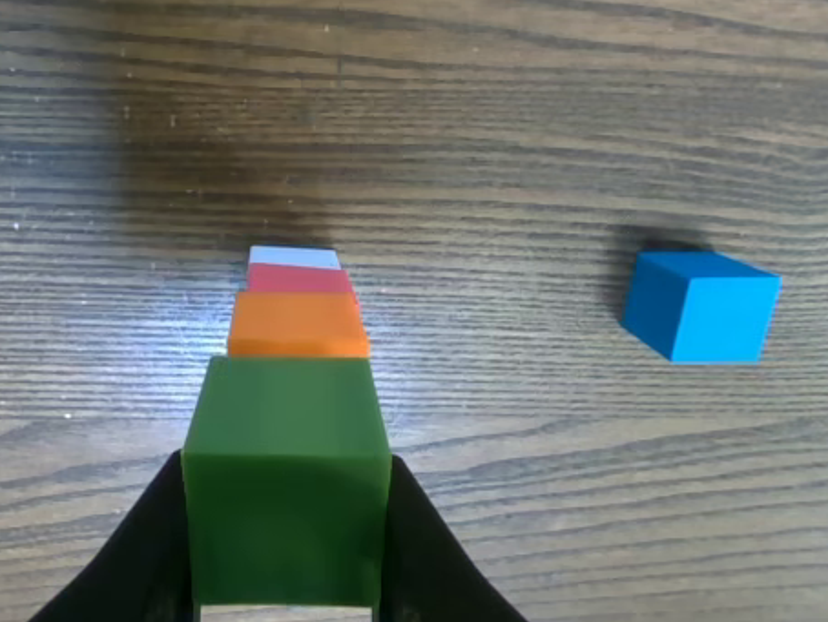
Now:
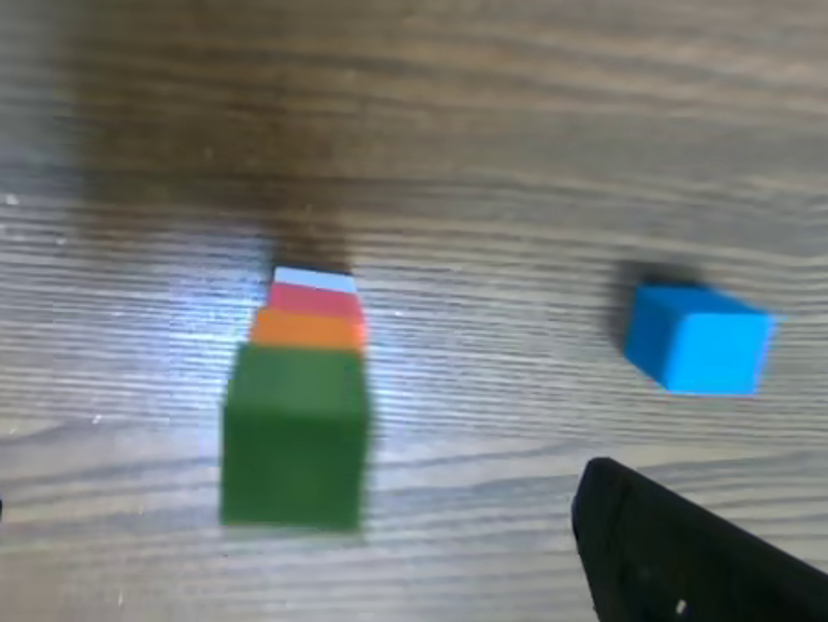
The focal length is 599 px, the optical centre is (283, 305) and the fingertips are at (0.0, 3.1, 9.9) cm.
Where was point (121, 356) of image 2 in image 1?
[90, 348]
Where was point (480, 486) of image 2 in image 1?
[476, 468]
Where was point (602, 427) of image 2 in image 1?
[601, 402]
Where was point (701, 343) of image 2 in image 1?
[705, 311]
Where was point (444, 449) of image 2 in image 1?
[437, 432]
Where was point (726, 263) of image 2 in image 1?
[727, 224]
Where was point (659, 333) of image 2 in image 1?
[661, 301]
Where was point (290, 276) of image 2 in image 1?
[269, 255]
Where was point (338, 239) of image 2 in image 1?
[318, 213]
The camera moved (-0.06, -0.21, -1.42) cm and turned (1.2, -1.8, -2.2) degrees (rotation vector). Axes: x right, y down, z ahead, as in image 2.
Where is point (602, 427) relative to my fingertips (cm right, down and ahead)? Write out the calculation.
Match in image 1: (601, 402)
Lens distortion: small
With the camera's turn undone = (601, 402) rotated by (-1.2, 1.8, 2.2) degrees = (623, 430)
Disparity in x = 623 − 602 = 21 px
Pixels from centre = 623 − 283 = 340 px
Depth = (focal length × move right − pixels from centre × move ahead) / disparity = (599 × (-0.06) − 340 × (-1.42)) / 21 = (-35.94 − (-482.8)) / 21 = 446.86 / 21 = 21.3 cm
Right of the camera = (x − centre x) × depth / focal length = (602 − 283) × 21.3 / 599 = 11.3 cm
Down from the camera = (y − centre y) × depth / focal length = (427 − 305) × 21.3 / 599 = 4.3 cm
From the fingertips = (right, down, depth) − fingertips = (11.3, 4.3, 21.3) − (0.0, 3.1, 9.9) = (11.3, 1.2, 11.4) cm
If I closed now, would that point be between the fingertips? no
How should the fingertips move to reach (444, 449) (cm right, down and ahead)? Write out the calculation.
Match in image 1: (437, 432)
Lens distortion: small
With the camera's turn undone = (437, 432) rotated by (-1.2, 1.8, 2.2) degrees = (453, 453)
Disparity in x = 453 − 444 = 9 px, too small to triangulate
Estimated depth ≈ 21.7 cm
Right of the camera = (x − centre x) × depth / focal length = (444 − 283) × 21.7 / 599 = 5.8 cm
Down from the camera = (y − centre y) × depth / focal length = (449 − 305) × 21.7 / 599 = 5.2 cm
From the fingertips = (right, down, depth) − fingertips = (5.8, 5.2, 21.7) − (0.0, 3.1, 9.9) = (5.8, 2.1, 11.8) cm
If I closed now, would that point be between the fingertips? no
